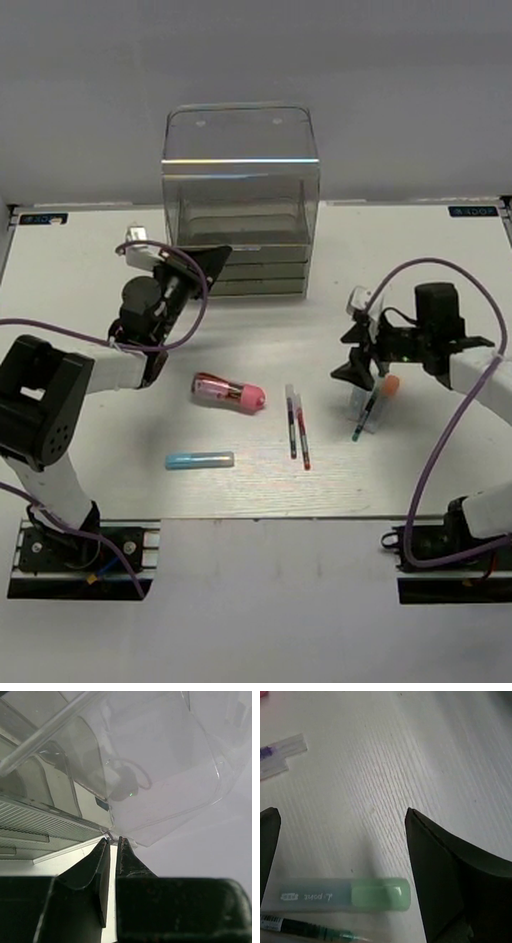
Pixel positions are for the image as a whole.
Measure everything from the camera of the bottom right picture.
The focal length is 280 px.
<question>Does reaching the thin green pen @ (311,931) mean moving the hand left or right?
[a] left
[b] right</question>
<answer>a</answer>
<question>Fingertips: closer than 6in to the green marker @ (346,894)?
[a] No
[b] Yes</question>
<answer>b</answer>
